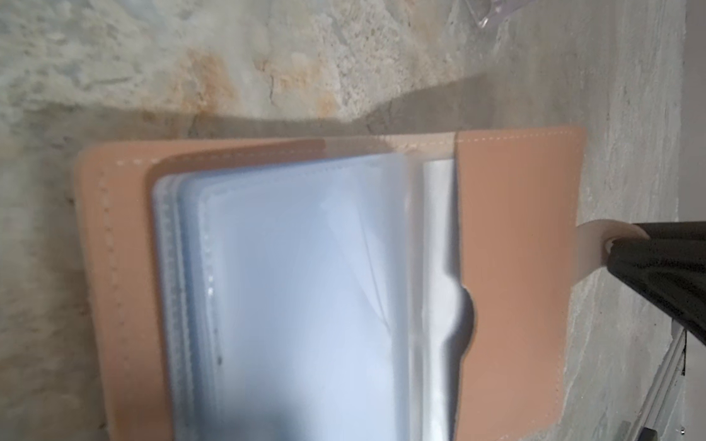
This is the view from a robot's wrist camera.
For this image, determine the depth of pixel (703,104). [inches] It's roughly 21.9 in from the lens.
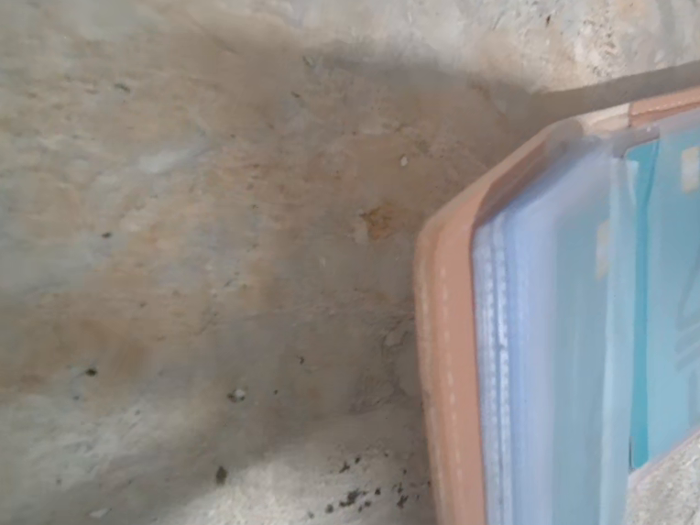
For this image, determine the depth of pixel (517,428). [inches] It's roughly 4.1 in from the lens.
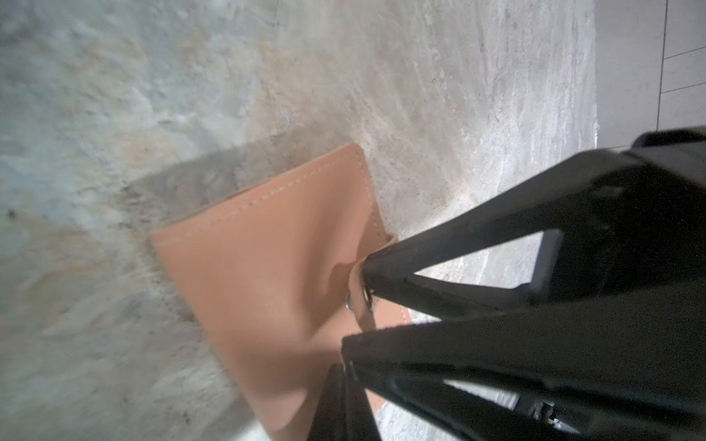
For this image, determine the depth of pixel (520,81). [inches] It's roughly 7.7 in from the lens.
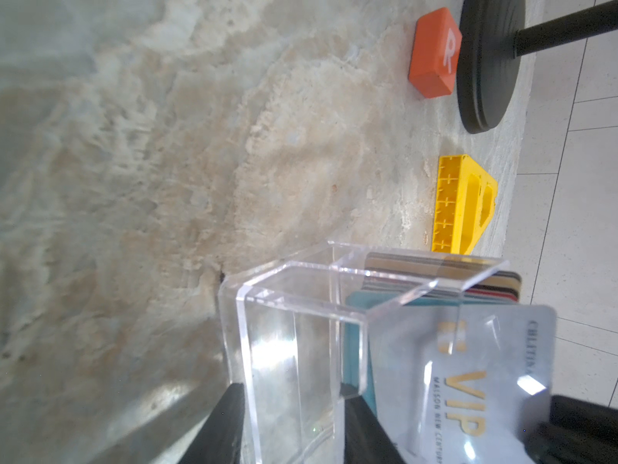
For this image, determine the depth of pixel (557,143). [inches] It's roughly 20.1 in from the lens.
